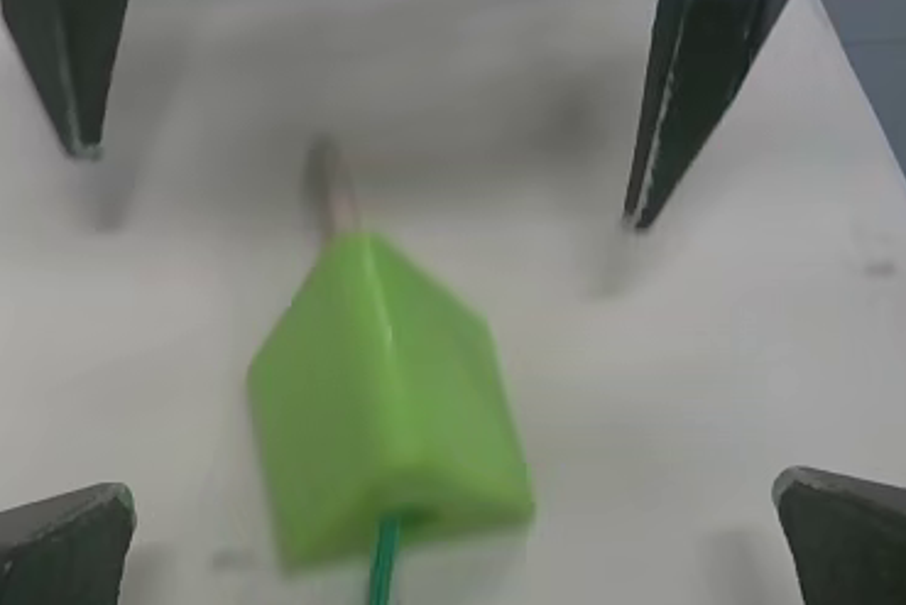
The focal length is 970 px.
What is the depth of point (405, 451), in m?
0.100
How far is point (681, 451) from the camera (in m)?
0.120
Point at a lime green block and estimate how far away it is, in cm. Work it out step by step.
Pixel: (378, 398)
Opposite edges: (347, 234), (408, 536)
Apparent span = sqrt((408 - 347)^2 + (536 - 234)^2) = 308 px
Actual span ≈ 3.5 cm
Depth = focal length * actual span / apparent span = 970 * 3.5 / 308 = 11.0 cm
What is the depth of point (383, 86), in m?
0.146
